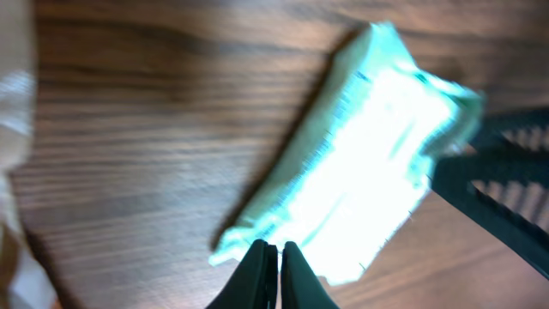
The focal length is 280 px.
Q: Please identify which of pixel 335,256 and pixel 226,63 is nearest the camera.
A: Pixel 226,63.
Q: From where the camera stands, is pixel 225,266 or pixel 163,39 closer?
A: Pixel 163,39.
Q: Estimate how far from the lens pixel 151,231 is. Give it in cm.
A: 12.7 centimeters.
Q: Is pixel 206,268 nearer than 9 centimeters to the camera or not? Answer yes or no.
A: No.
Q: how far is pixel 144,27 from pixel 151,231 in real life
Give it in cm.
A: 8.6 centimeters.
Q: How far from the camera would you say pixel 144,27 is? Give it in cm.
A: 8.9 centimeters.
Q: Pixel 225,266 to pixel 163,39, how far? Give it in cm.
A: 11.5 centimeters.
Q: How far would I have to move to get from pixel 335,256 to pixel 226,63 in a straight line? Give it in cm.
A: 11.7 centimeters.
